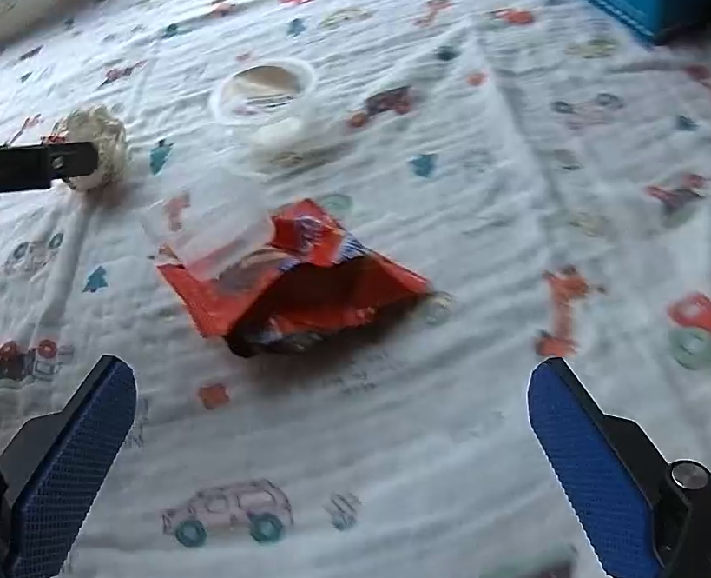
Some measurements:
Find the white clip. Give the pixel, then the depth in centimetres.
no white clip visible
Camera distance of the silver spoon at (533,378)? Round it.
no silver spoon in this image
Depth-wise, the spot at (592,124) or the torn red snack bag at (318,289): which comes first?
the torn red snack bag at (318,289)
